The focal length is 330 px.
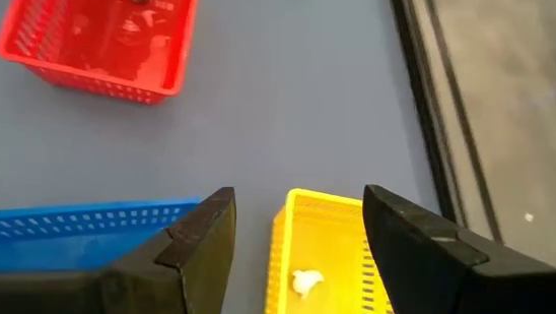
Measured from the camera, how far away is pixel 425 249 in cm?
7.2

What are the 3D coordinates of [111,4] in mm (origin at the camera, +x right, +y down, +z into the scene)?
(-150, -137, 285)

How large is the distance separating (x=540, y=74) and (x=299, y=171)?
2439 mm

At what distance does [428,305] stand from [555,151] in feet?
7.913

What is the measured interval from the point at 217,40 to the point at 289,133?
4.61 inches

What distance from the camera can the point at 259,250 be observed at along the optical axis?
284mm

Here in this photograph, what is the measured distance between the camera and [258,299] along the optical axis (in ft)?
0.896

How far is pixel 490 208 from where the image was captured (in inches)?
62.89

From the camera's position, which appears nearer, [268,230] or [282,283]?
[282,283]

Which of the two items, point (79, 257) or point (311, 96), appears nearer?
point (79, 257)

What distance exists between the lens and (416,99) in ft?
1.330

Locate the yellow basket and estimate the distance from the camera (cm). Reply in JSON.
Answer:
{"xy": [335, 262], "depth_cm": 30.7}

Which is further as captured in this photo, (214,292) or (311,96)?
(311,96)

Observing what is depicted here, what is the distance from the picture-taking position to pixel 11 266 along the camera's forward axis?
8.44 inches

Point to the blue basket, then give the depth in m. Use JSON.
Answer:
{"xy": [56, 233], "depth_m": 0.218}

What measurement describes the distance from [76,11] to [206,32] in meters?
0.113

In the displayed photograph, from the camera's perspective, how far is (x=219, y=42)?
32.2 cm

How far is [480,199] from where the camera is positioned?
62.59 inches

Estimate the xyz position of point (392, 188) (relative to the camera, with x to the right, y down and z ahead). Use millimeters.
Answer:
(122, 33, 357)
